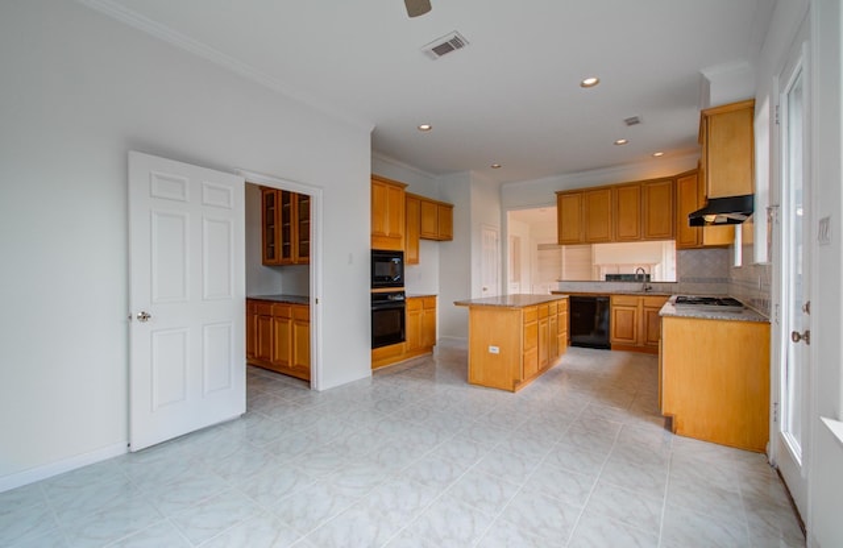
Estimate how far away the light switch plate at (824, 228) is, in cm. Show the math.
Opposite edges: (824, 217), (824, 245)
Physical span ≈ 10.6 cm
Span in pixels = 245 − 217 = 28 px
Focal length ≈ 370 px
Depth = focal length × physical span / span in pixels = 370 × 10.6 / 28 = 140.1 cm
